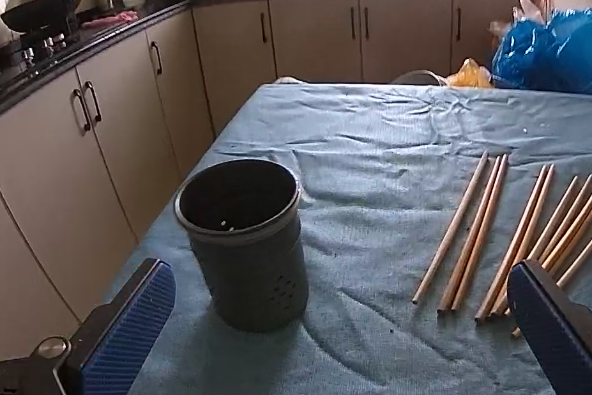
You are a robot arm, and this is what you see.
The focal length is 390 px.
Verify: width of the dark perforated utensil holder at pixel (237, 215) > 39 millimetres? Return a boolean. True
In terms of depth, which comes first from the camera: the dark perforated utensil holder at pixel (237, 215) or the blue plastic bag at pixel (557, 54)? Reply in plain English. Between the dark perforated utensil holder at pixel (237, 215) and the blue plastic bag at pixel (557, 54), the one closer to the camera is the dark perforated utensil holder.
